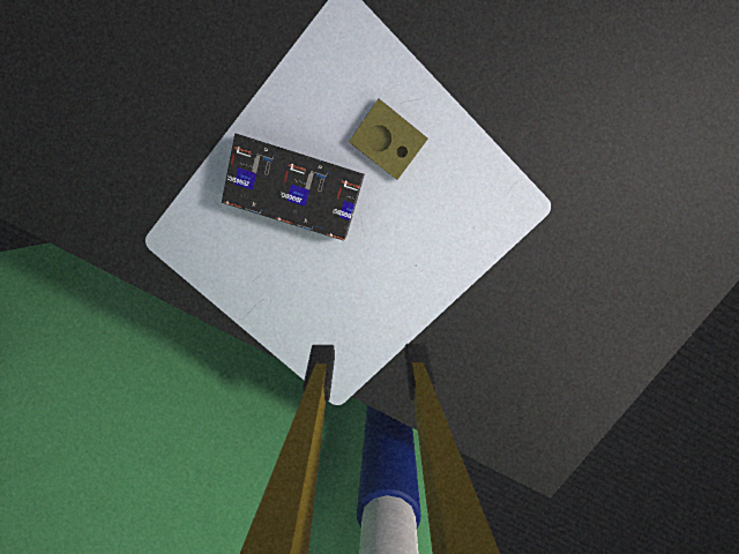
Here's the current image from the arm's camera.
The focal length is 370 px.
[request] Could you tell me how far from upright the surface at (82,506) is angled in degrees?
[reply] roughly 0 deg
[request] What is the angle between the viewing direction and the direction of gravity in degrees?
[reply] roughly 15 deg
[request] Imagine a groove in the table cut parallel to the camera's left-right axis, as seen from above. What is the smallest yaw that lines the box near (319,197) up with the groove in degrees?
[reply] roughly 17 deg
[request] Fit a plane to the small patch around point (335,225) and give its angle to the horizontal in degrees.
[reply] roughly 0 deg
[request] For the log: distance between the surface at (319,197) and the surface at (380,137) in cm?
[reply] roughly 9 cm
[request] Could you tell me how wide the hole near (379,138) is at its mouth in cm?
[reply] roughly 3 cm
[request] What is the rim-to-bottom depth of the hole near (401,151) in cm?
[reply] roughly 1 cm
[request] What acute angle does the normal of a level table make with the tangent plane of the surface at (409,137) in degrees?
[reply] roughly 90 deg
